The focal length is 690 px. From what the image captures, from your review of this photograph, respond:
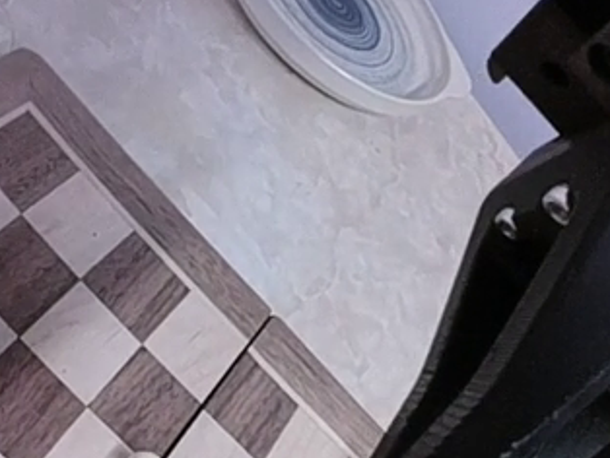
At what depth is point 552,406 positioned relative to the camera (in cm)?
8.0

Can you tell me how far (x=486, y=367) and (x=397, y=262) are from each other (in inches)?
11.30

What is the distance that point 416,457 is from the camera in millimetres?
87

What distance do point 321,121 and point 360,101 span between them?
0.026 m

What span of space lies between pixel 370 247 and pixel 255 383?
0.457 ft

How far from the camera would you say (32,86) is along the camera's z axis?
0.239 meters

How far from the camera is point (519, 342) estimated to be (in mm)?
81

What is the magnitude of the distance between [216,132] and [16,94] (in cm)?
11.3

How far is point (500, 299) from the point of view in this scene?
0.116 meters

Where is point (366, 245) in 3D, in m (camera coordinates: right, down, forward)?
(0.032, 0.009, 0.361)

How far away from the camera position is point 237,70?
35.8 cm

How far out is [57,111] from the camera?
24.2 cm

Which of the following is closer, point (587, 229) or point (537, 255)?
point (587, 229)

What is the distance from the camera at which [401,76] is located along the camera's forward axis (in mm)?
452

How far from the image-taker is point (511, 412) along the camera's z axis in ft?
0.269

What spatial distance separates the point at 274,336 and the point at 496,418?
7.12 inches

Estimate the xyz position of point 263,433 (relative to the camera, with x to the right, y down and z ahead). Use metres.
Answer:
(-0.015, 0.072, 0.235)

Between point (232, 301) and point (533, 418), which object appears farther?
point (232, 301)

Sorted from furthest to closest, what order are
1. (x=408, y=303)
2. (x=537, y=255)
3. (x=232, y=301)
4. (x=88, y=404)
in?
(x=408, y=303) > (x=232, y=301) > (x=88, y=404) > (x=537, y=255)

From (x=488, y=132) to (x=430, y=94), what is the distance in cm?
10.0

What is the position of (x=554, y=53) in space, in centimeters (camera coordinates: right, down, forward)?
(4.1, -3.0, 10.7)

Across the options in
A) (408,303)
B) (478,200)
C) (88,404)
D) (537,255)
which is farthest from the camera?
(478,200)

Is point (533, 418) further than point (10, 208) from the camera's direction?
No
